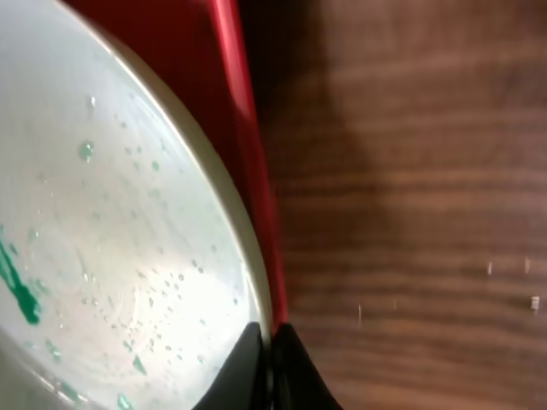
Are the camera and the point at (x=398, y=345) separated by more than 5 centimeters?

Yes.

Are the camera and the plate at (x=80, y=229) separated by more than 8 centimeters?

Yes.

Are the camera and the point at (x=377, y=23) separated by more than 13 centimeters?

No.

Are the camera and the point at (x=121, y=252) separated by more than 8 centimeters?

Yes.

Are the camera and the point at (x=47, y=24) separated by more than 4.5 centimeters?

Yes.

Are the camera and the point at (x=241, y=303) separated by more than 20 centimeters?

No.

